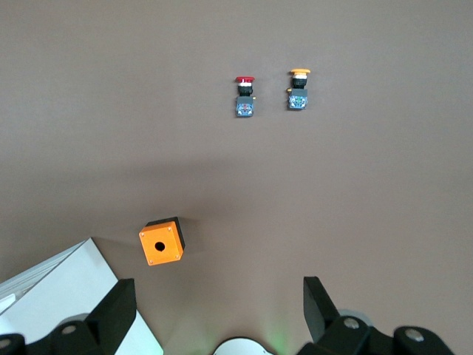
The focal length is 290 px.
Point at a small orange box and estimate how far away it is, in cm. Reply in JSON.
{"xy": [161, 238], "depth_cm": 59.5}
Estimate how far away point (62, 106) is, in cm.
60.1
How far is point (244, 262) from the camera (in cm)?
67.6
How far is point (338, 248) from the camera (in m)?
0.668
